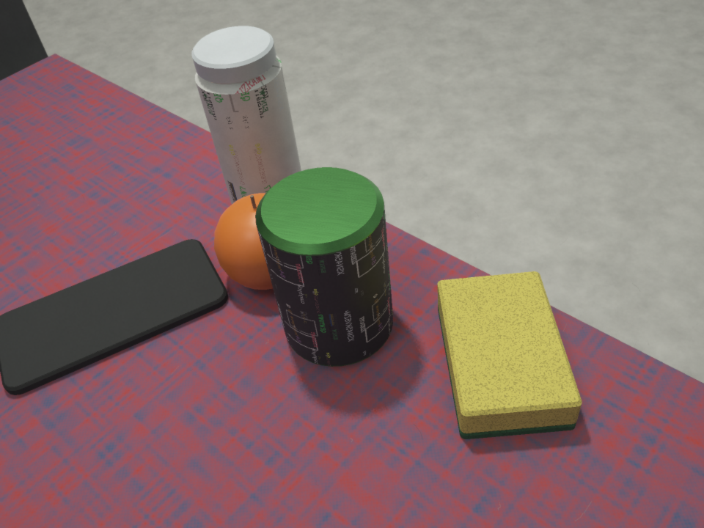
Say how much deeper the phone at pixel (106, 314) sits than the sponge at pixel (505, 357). 3.2 inches
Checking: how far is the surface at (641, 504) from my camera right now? 13.9 inches
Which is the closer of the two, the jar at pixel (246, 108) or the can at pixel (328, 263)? the can
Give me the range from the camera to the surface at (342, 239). 14.1 inches
